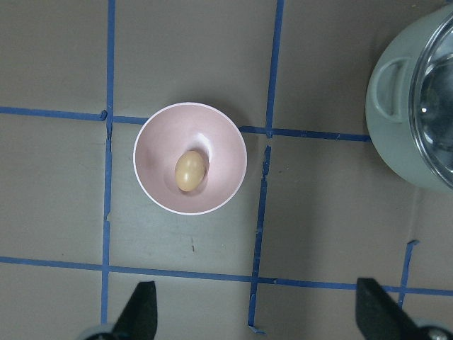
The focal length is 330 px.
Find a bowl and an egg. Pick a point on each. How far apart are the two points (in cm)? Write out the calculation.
Bowl: pixel (182, 127), depth ~ 48.3 cm
Egg: pixel (189, 169), depth ~ 46.3 cm
Difference across the image ~ 6.3 cm
Depth difference = 48.3 - 46.3 = 2.0 cm
Total distance = sqrt(difference across the image**2 + depth difference**2) = sqrt(6.3**2 + 2.0**2) = 6.6 cm
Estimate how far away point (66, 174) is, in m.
0.502
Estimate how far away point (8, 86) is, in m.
0.483
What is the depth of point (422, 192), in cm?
50.3
